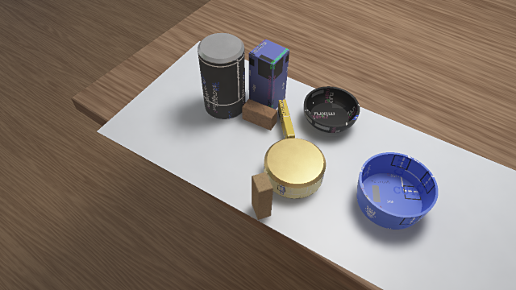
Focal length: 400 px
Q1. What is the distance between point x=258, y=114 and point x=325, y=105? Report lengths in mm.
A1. approximately 116 millimetres

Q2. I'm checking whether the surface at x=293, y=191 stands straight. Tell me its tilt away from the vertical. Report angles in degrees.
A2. approximately 1°

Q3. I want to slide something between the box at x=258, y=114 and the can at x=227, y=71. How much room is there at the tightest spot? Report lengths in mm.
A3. approximately 6 millimetres

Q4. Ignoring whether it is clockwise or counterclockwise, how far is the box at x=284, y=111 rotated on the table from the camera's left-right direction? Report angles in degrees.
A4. approximately 82°

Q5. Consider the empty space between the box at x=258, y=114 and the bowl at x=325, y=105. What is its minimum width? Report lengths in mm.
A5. approximately 41 millimetres

